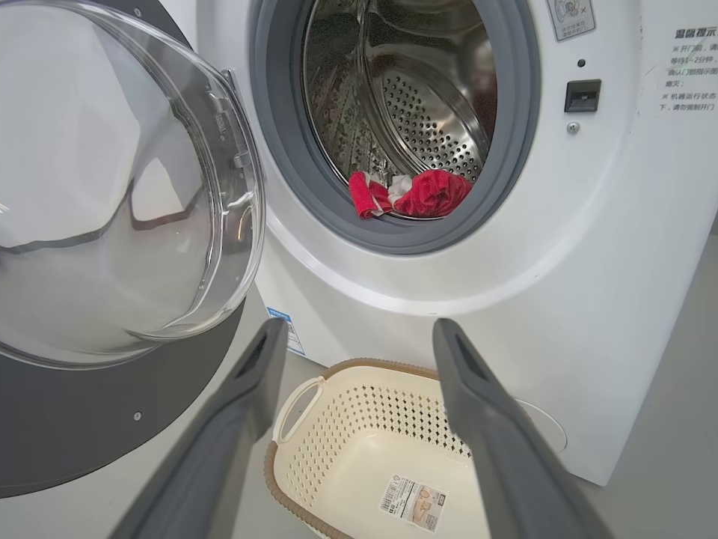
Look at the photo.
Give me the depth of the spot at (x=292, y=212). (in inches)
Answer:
Around 21.4 in.
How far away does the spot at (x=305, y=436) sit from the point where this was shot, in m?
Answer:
Around 0.492 m.
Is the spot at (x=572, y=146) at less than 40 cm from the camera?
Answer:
Yes.
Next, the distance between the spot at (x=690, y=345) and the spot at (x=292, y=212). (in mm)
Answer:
Around 710 mm.
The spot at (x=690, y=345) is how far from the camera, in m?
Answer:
Around 0.625 m.
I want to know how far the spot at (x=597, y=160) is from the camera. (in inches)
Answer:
Around 11.4 in.
